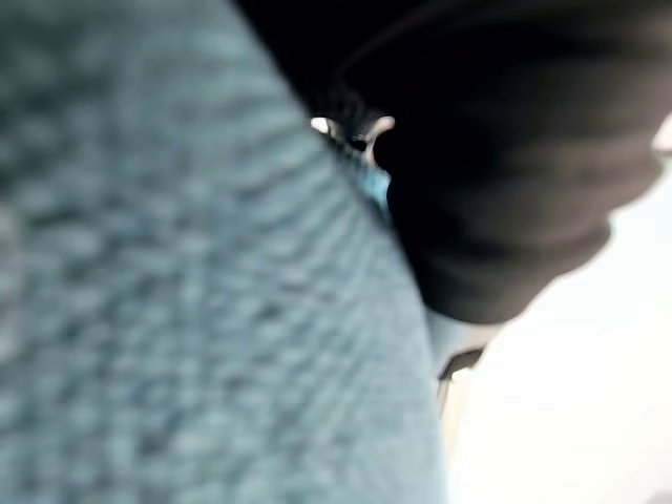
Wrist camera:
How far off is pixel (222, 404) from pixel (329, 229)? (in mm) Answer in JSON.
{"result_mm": 39}

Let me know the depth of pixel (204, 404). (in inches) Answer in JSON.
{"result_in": 2.1}

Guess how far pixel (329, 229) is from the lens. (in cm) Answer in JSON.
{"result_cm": 7.0}

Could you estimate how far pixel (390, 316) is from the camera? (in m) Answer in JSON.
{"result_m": 0.080}

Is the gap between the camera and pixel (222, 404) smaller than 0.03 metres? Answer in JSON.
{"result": false}

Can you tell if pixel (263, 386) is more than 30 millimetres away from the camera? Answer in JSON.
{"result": true}

